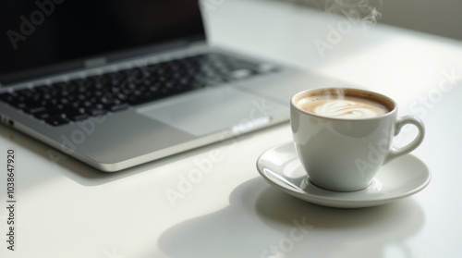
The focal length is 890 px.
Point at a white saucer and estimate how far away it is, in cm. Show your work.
Pixel: (375, 194)
Endpoints: (261, 174), (425, 185)
Size in pixels = √((425 − 261)² + (185 − 174)²) = 164 px
True size ≈ 14.1 cm
Distance = focal length × true size / size in pixels = 890 × 14.1 / 164 = 76.5 cm
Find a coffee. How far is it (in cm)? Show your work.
Pixel: (344, 104)
Endpoints: (295, 103), (392, 106)
Size in pixels = √((392 − 295)² + (106 − 103)²) = 97 px
True size ≈ 8.5 cm
Distance = focal length × true size / size in pixels = 890 × 8.5 / 97 = 78.0 cm
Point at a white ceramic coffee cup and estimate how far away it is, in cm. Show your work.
Pixel: (347, 143)
Endpoints: (296, 147), (423, 137)
Size in pixels = √((423 − 296)² + (147 − 137)²) = 127 px
True size ≈ 10.6 cm
Distance = focal length × true size / size in pixels = 890 × 10.6 / 127 = 74.3 cm
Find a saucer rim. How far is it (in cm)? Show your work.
Pixel: (334, 199)
Endpoints: (260, 175), (424, 188)
Size in pixels = √((424 − 260)² + (188 − 175)²) = 165 px
True size ≈ 13.4 cm
Distance = focal length × true size / size in pixels = 890 × 13.4 / 165 = 72.3 cm
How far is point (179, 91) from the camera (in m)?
1.000
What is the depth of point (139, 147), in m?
0.831
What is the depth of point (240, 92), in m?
1.003
